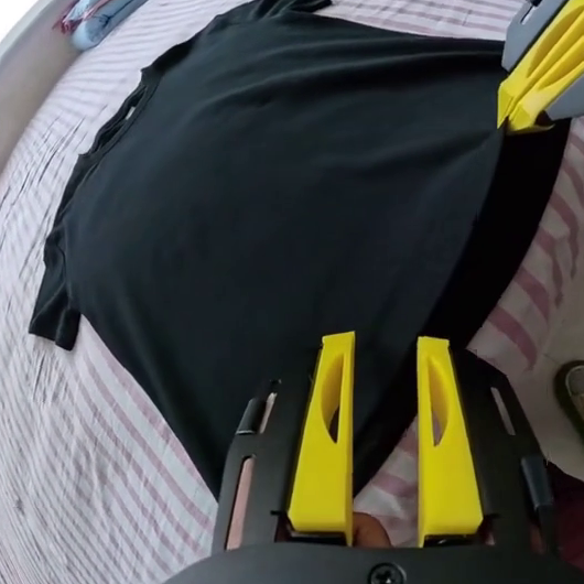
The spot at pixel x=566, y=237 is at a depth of 20.7 cm.
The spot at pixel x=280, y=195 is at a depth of 32.4 cm.
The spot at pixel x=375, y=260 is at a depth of 25.7 cm.
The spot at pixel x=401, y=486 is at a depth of 21.1 cm.
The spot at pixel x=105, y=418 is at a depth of 38.8 cm.
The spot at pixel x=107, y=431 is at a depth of 38.4 cm.
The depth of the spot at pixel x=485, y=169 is 22.9 cm.
